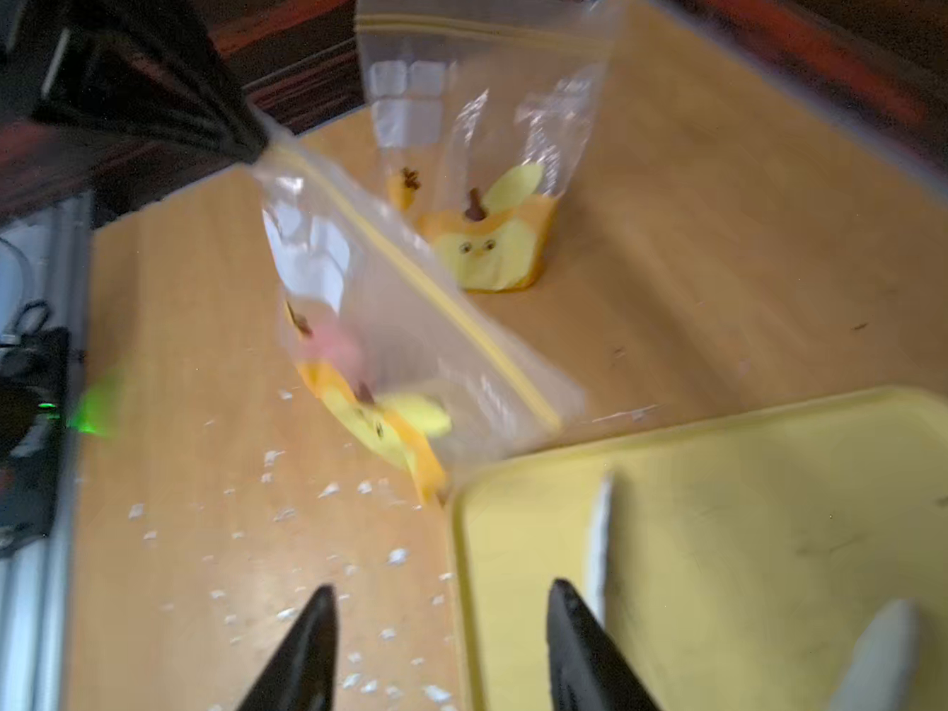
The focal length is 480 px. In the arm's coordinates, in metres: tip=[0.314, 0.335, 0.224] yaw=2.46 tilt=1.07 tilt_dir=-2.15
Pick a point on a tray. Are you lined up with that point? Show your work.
Tray: pixel (772, 504)
Where the gripper would land if lowered straight down: (499, 658)
Offset right in the image ≈ 0.163 m
Offset up in the image ≈ 0.070 m
Image right, in the arm's axes = (cos(yaw), sin(yaw)) = (cos(2.46), sin(2.46)) = (-0.777, 0.630)
Image up, in the arm's axes = (-sin(yaw), cos(yaw)) = (-0.630, -0.777)
Move = offset right × image right + offset up × image up = 0.163 × (-0.777, 0.630) + 0.070 × (-0.630, -0.777) = (-0.171, 0.048) m
Target = tip + move = (0.314, 0.335) + (-0.171, 0.048) = (0.143, 0.383) m
Distance to move = √((-0.171)² + 0.048²) = 0.178 m
Lined up (within 0.02 m)? 0.178 ≥ 0.02, so no
